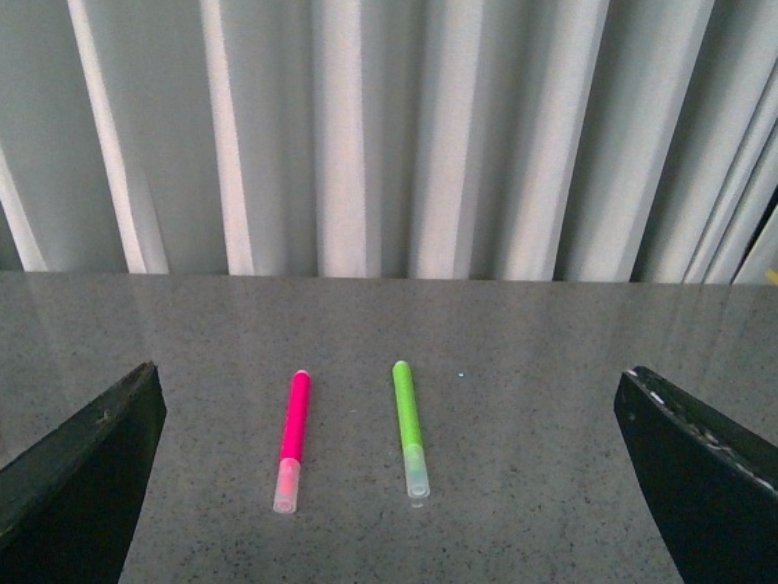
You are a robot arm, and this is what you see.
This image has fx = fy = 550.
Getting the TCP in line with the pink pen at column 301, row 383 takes 3.8 centimetres left and 26.3 centimetres down.
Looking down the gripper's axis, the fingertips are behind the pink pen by 28.3 centimetres.
